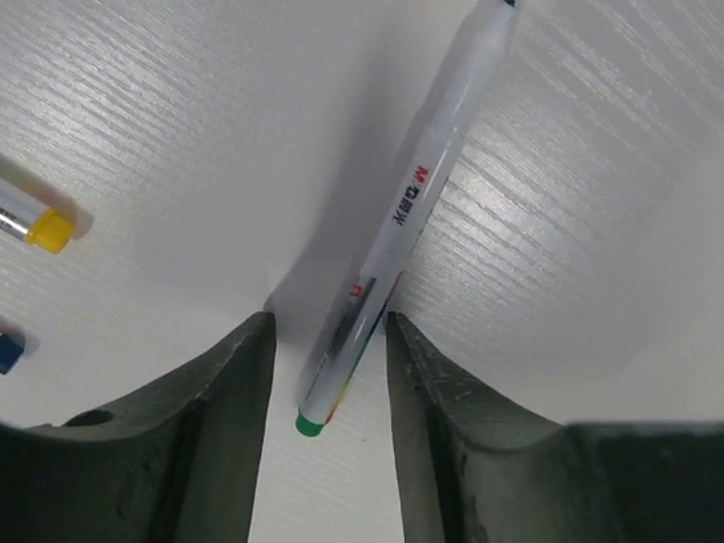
Measured from the camera, pixel (x=261, y=233) is 13.5 cm away.
Seen from the camera, pixel (x=379, y=538) lies at a depth of 20.1 cm.
Pixel (x=418, y=362) appears at a camera distance of 10.2 cm.
